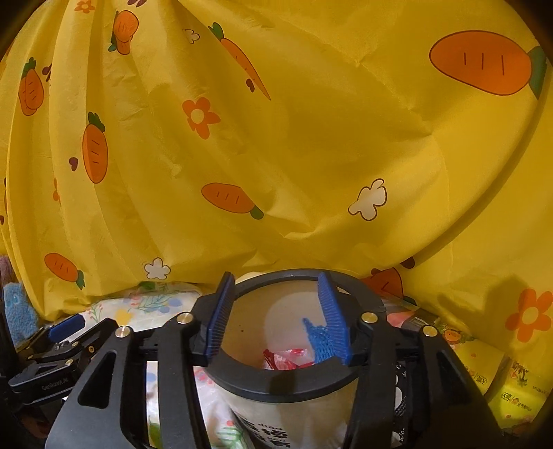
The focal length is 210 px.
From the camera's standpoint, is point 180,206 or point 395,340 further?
point 180,206

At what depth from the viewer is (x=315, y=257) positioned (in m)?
0.38

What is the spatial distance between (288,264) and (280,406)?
15.36 inches

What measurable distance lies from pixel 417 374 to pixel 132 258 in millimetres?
512

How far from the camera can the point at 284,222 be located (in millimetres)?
420

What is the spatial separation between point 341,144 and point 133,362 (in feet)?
1.05

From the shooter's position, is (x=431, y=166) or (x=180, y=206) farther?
(x=180, y=206)

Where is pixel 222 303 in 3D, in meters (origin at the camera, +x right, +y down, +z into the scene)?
(-0.024, 0.036, 0.092)

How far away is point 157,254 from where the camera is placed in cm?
43.3

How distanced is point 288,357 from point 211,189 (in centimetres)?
40.5

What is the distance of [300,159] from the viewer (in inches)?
13.77

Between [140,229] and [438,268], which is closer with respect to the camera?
[438,268]

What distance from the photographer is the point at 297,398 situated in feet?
0.39

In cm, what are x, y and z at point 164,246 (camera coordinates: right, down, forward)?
(-25.6, 4.7, 44.6)

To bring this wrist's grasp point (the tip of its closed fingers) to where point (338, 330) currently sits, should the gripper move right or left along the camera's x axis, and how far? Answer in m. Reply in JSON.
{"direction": "right", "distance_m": 0.026}

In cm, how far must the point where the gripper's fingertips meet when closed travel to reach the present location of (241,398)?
11.1

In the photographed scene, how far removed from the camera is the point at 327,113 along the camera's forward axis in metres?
0.26

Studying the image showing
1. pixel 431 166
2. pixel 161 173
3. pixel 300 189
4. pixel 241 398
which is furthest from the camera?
pixel 161 173

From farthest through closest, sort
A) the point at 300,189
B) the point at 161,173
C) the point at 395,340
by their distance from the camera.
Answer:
the point at 161,173, the point at 300,189, the point at 395,340

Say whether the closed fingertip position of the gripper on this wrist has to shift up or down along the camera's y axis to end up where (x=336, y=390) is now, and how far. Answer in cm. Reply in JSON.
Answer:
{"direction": "down", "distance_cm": 9.0}

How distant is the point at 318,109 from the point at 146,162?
16.12 inches

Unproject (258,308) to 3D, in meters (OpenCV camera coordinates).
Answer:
(-0.025, 0.129, 0.318)

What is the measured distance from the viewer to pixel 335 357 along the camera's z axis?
15.0cm

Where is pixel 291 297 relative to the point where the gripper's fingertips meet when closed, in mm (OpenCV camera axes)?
(26, 78, 200)

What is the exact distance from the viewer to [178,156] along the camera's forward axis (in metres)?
0.46

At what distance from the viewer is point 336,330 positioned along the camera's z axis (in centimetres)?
8.1

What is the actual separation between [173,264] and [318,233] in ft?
1.09
